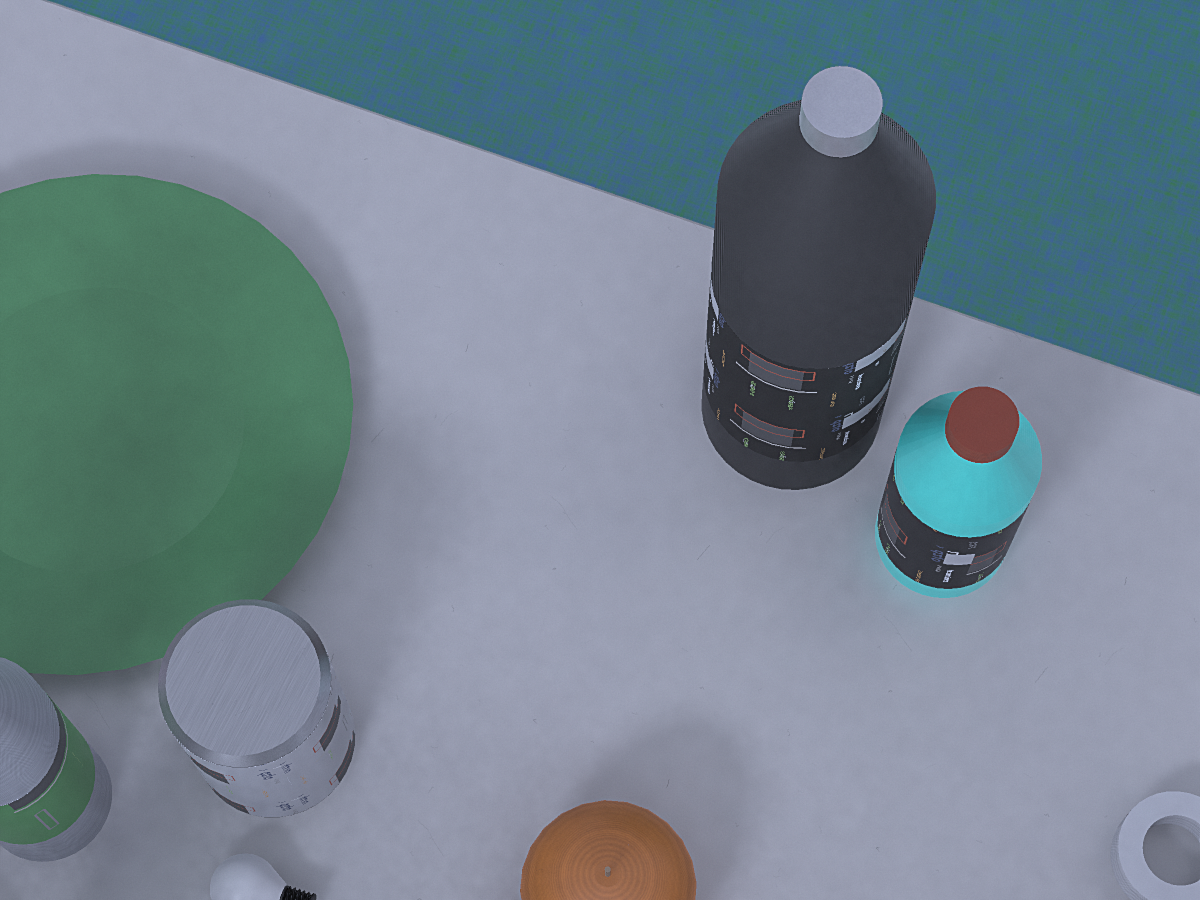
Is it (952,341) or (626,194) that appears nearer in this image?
(952,341)

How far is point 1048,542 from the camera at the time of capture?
1201 millimetres

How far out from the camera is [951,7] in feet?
6.638

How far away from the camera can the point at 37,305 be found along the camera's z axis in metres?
1.245

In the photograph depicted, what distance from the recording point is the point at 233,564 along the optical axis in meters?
1.187

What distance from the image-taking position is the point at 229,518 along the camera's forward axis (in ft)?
3.942

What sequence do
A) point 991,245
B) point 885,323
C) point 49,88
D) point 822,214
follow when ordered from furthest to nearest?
point 991,245
point 49,88
point 885,323
point 822,214

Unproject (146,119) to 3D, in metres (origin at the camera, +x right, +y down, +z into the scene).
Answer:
(-0.232, -0.169, 1.285)

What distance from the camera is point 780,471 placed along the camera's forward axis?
1189 millimetres

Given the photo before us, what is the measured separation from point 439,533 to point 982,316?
826 millimetres

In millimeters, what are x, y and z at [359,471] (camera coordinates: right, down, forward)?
(-117, 10, 1217)

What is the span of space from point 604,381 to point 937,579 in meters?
0.193

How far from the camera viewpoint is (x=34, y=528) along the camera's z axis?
1.204 meters

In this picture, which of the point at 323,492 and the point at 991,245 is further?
the point at 991,245

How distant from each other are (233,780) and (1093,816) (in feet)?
1.288

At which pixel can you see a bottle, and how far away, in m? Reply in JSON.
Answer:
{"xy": [957, 492], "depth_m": 1.081}

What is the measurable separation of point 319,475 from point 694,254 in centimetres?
22.0

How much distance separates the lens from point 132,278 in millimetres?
1247
